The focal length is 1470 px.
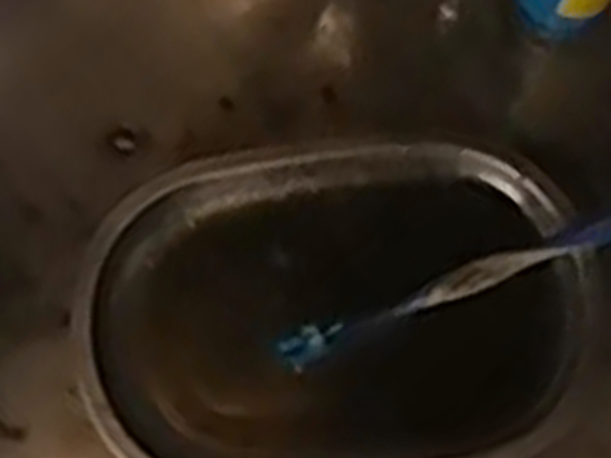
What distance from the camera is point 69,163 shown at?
0.670m

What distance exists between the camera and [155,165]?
66.1 cm

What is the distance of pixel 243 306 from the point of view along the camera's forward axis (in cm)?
64.6

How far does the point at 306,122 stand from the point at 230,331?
107 millimetres

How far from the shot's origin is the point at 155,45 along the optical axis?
0.690m

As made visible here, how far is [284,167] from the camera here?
0.649m

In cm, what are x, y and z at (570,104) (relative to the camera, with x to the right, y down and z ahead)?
(12.1, -5.7, 67.3)

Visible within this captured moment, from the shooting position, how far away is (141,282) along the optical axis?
647 mm

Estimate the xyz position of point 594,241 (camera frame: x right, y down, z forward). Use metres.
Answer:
(0.125, 0.006, 0.634)

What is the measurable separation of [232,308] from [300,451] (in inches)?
2.81

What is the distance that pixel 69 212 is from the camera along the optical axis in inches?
26.37

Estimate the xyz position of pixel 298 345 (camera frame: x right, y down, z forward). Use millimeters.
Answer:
(-3, 50, 623)

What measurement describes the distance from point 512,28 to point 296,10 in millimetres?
105

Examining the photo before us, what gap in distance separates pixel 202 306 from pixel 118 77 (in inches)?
4.46

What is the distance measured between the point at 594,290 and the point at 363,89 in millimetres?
143

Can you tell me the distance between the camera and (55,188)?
672 millimetres

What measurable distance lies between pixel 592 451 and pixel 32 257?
260 millimetres

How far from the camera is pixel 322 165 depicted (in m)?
0.656
